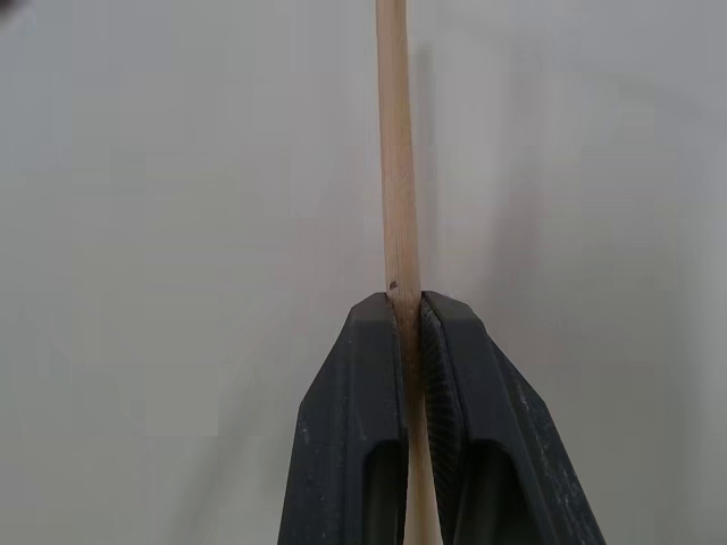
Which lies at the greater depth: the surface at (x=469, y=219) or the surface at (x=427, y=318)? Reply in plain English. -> The surface at (x=469, y=219) is more distant.
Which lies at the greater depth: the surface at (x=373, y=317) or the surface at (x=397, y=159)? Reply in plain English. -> The surface at (x=397, y=159) is more distant.
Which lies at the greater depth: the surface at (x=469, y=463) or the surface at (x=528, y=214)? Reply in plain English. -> The surface at (x=528, y=214) is more distant.
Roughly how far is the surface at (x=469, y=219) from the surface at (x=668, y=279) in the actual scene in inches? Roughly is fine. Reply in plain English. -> Close to 2 inches.
